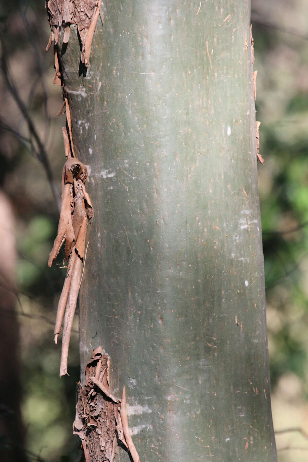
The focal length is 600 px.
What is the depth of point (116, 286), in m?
0.936
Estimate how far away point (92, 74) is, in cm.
94.7
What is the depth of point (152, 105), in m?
0.916
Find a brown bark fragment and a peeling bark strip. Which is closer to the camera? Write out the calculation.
Brown bark fragment: at (258, 143), depth ≈ 111.5 cm
Peeling bark strip: at (72, 239), depth ≈ 99.2 cm
Comparison: 99.2 < 111.5
Answer: peeling bark strip
